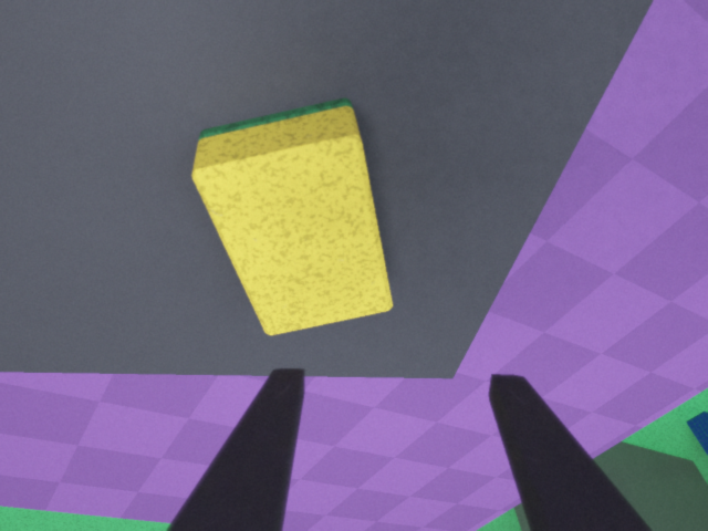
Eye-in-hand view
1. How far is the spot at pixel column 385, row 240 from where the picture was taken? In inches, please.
about 9.9 inches
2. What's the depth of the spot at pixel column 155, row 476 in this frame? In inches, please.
about 14.9 inches
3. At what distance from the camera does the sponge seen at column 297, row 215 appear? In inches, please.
about 7.7 inches
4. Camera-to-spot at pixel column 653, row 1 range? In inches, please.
about 7.5 inches
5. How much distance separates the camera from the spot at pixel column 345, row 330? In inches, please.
about 11.5 inches
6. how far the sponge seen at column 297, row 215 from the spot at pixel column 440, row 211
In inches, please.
about 3.1 inches
